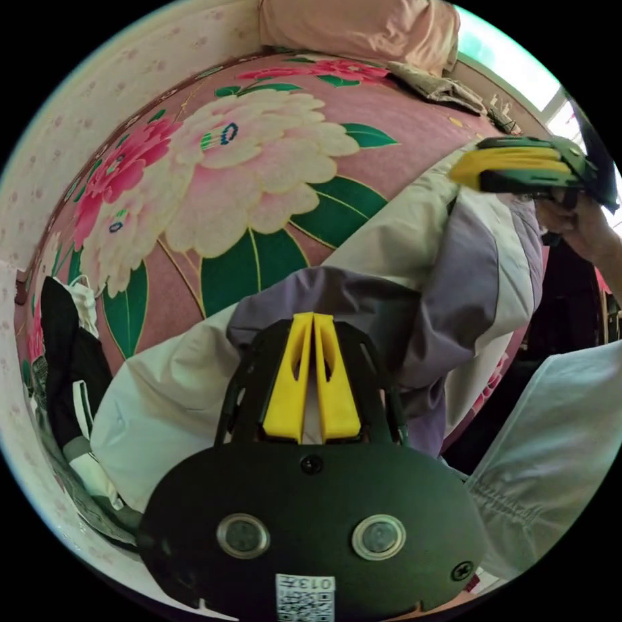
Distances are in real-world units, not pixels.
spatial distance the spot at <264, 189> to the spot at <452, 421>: 41.2 centimeters
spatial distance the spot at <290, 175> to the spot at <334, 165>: 7.3 centimeters
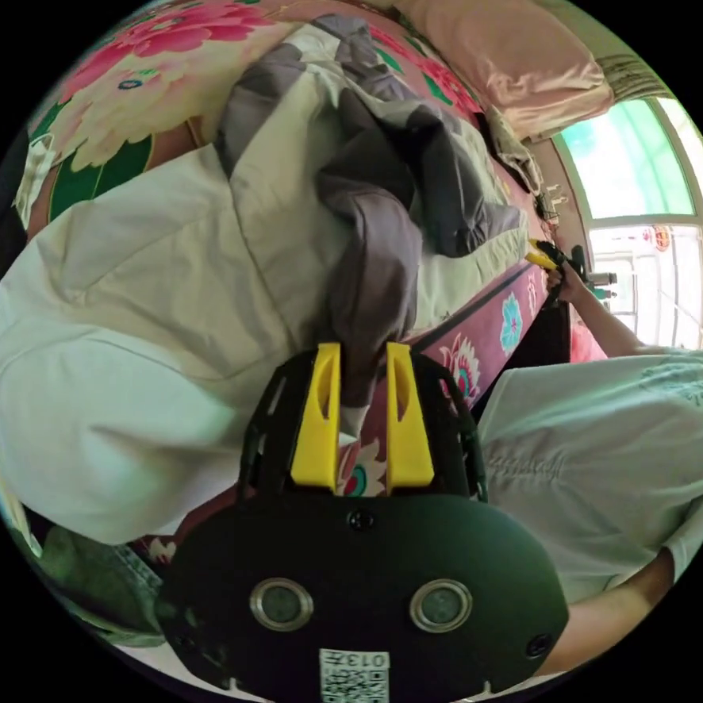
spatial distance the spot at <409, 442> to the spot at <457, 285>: 27.5 centimeters
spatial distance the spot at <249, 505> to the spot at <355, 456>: 17.8 centimeters
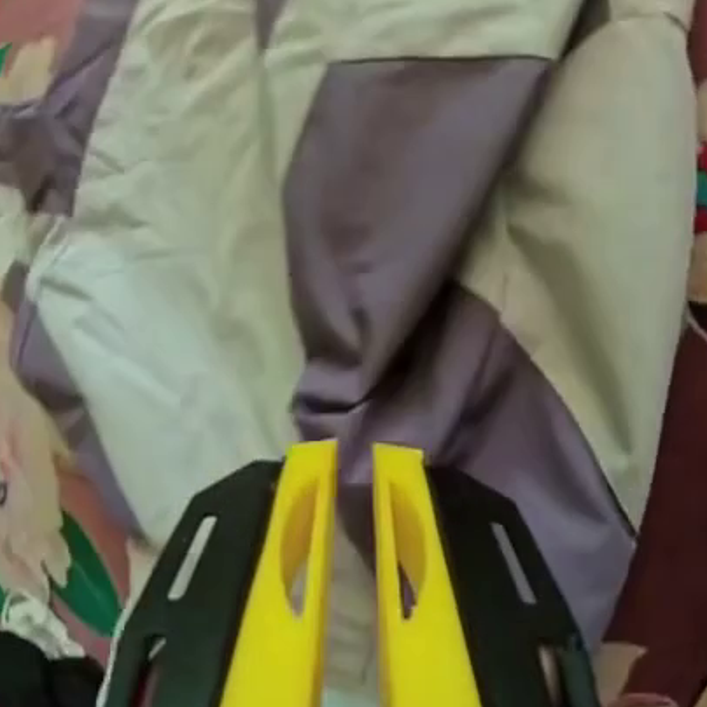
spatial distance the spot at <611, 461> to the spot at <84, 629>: 55.4 centimeters
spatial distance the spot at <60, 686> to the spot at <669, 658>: 62.7 centimeters
